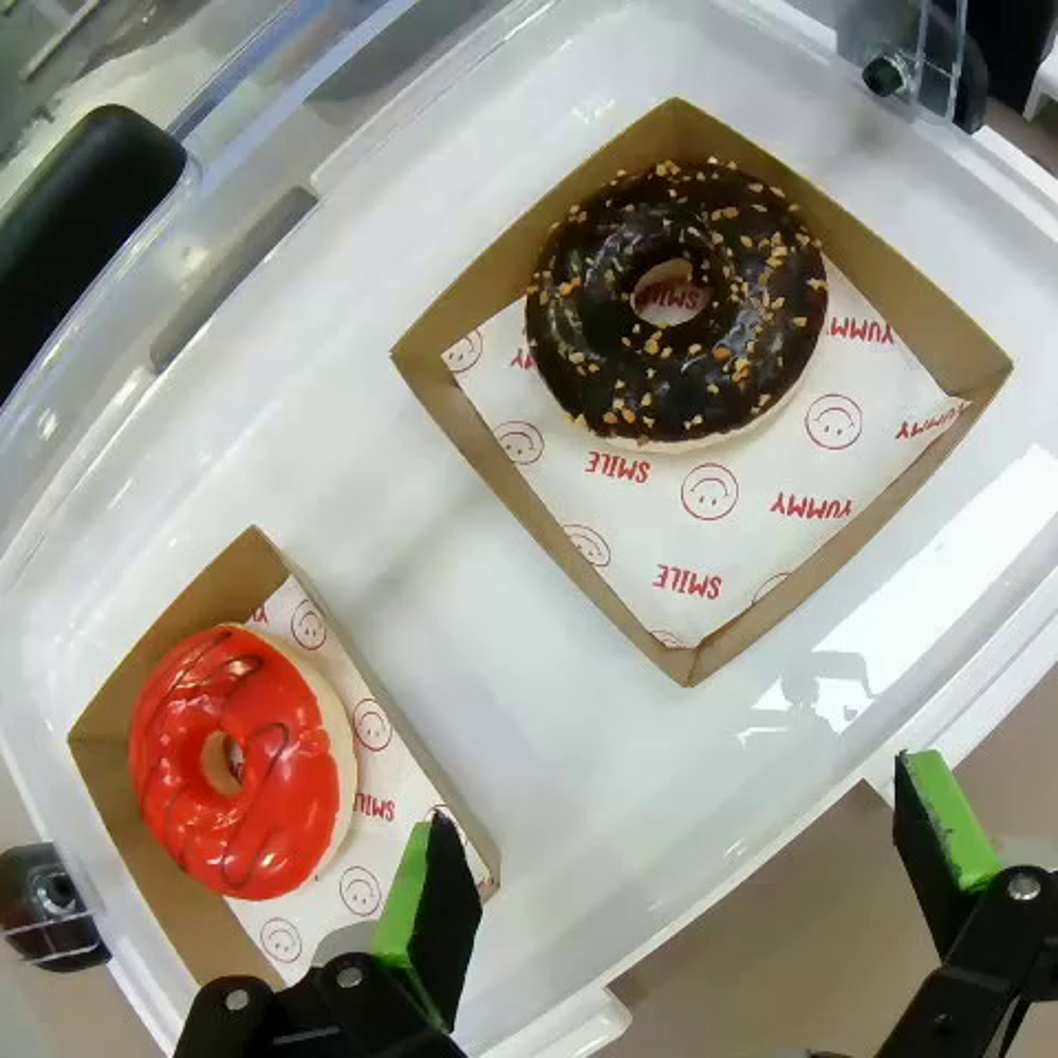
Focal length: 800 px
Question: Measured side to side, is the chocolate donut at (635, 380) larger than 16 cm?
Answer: nope

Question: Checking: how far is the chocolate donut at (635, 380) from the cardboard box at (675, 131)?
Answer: 9.1 cm

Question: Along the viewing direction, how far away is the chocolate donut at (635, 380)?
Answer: 21.9 cm

